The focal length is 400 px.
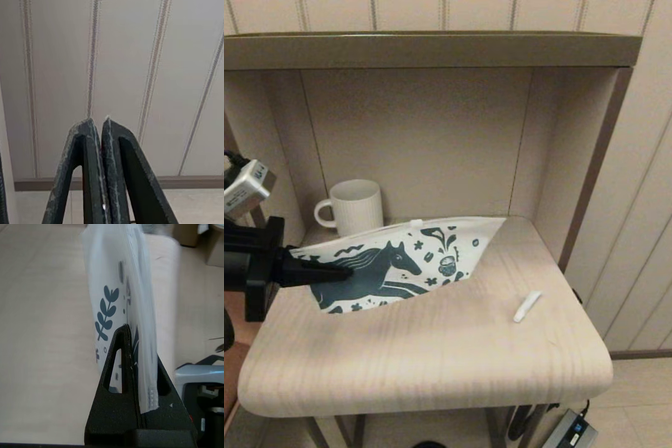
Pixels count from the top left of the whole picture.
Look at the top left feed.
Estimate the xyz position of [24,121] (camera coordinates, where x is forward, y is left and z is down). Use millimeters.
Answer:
(938, 209, 21)

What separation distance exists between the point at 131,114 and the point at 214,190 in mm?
368

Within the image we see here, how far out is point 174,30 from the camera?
796 mm

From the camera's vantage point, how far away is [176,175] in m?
1.126

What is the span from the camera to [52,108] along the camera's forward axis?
91.9cm

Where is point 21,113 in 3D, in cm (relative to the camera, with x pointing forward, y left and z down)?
(92.1, 21.1, 0.3)

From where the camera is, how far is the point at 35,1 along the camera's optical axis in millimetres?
729

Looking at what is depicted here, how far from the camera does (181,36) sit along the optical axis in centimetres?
80.7

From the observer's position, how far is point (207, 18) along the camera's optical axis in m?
0.785

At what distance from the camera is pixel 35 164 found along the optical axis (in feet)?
3.468

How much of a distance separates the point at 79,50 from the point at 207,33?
246 mm

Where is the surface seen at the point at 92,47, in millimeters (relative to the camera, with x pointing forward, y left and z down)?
(809, 41, -125)

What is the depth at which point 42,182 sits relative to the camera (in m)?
1.109

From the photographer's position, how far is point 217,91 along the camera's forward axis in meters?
0.913

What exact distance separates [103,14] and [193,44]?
7.42 inches

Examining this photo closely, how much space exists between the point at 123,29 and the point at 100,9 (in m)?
0.060
